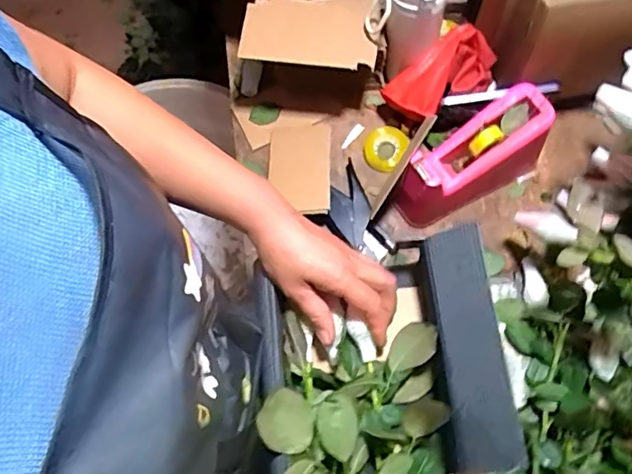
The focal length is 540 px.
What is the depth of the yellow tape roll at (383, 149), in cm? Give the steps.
Endpoints: (394, 127), (372, 169)
True span ≈ 6.5 cm
Span in pixels = √((394 - 372)² + (169 - 127)²) = 47 px
Distance = focal length × true span / span in pixels = 540 × 6.5 / 47 = 74.7 cm
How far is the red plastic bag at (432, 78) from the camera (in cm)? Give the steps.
Endpoints: (390, 107), (485, 38)
True span ≈ 15.2 cm
Span in pixels = √((485 - 390)² + (107 - 38)²) = 117 px
Distance = focal length × true span / span in pixels = 540 × 15.2 / 117 = 70.2 cm
